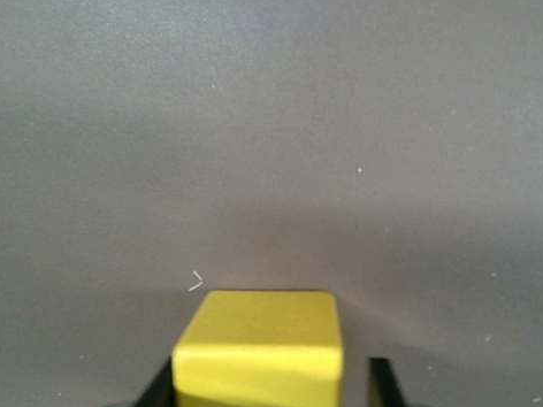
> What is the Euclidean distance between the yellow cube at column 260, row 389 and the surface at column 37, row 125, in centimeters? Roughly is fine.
Approx. 13 centimetres
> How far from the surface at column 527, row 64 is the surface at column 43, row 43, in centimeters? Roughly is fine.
Approx. 17 centimetres
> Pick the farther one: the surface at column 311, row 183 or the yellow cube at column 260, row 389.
The surface at column 311, row 183
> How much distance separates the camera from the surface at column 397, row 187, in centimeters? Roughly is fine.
Approx. 16 centimetres
